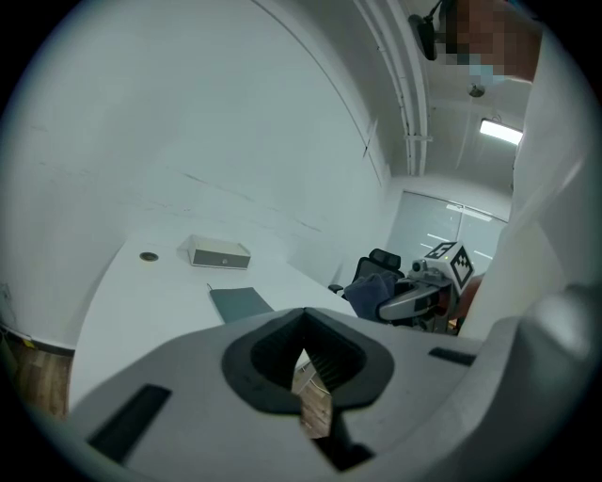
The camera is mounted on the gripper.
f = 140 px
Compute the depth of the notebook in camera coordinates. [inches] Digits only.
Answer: 14.5
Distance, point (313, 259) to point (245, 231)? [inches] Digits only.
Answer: 28.4
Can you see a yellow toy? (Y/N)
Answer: N
